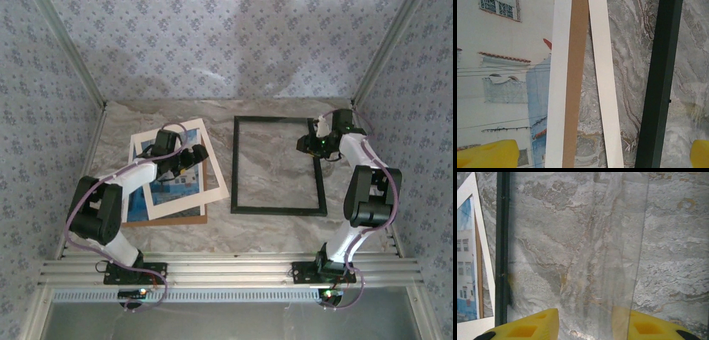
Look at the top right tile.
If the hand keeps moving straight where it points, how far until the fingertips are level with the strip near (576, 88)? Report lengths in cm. 8.2cm
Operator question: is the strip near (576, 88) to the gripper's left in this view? Yes
